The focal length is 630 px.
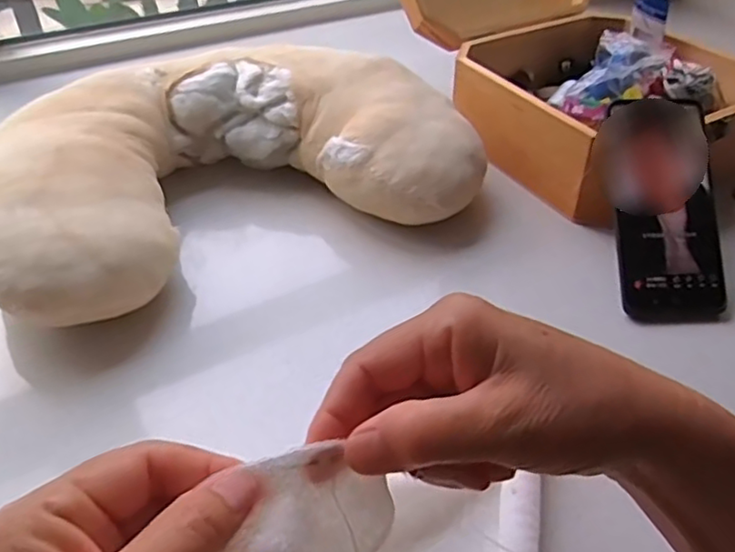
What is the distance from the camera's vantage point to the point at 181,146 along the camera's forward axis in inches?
22.56

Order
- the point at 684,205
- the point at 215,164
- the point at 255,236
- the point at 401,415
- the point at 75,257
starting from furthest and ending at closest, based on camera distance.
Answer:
the point at 215,164, the point at 255,236, the point at 684,205, the point at 75,257, the point at 401,415

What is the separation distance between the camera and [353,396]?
0.765 feet

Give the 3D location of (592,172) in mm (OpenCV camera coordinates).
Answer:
(180, -84, 496)

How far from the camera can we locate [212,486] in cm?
21.1

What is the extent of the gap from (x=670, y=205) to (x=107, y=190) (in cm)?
41.2

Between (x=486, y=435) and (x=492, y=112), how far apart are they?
438mm

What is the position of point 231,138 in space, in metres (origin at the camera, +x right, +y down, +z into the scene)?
(-0.121, -0.124, 0.565)

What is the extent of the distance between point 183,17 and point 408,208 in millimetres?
524

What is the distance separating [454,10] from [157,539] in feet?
2.122

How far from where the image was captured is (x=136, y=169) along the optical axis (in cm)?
49.5

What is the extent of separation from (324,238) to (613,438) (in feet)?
1.105

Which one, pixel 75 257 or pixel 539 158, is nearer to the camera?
pixel 75 257

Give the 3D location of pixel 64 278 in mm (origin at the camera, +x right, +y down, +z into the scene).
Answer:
(-189, 1, 402)

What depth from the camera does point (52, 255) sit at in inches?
15.99

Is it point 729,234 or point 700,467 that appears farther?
point 729,234

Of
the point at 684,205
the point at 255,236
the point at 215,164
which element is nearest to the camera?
the point at 684,205

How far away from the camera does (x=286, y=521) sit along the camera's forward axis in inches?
8.66

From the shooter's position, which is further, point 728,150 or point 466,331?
point 728,150

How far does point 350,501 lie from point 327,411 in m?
0.033

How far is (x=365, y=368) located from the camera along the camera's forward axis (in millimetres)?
234

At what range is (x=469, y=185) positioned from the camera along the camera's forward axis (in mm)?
516

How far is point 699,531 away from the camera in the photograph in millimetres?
243
